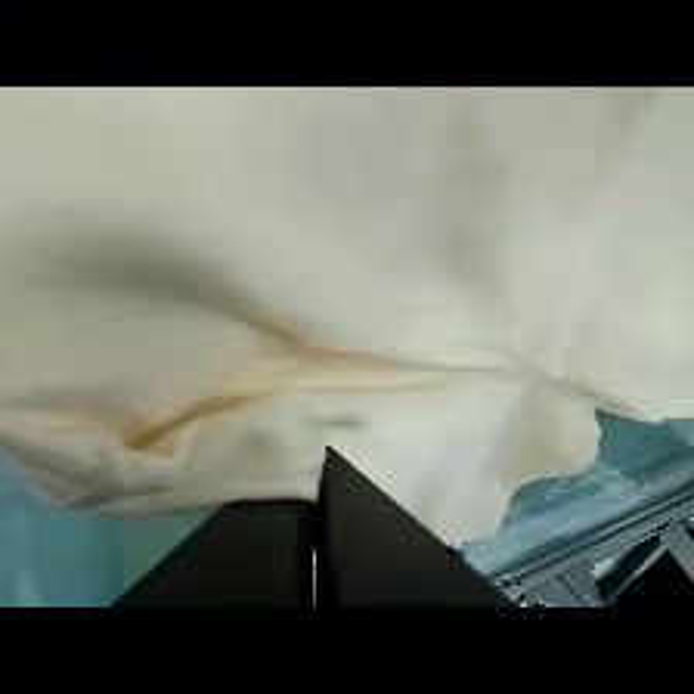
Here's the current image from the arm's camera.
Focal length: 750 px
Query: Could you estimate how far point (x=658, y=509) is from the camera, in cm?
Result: That's 52.5 cm.
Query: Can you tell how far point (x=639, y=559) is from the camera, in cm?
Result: 56.2 cm or so.
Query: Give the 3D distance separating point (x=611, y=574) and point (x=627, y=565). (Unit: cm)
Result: ~1.5 cm
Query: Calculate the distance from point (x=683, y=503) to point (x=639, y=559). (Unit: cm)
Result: 5.6 cm
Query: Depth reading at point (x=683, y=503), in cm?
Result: Looks like 54.0 cm.
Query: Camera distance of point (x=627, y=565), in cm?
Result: Point (x=627, y=565) sits about 55.7 cm away.
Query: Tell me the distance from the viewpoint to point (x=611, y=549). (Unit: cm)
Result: That's 51.2 cm.
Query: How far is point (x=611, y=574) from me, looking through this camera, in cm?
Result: 55.2 cm or so.
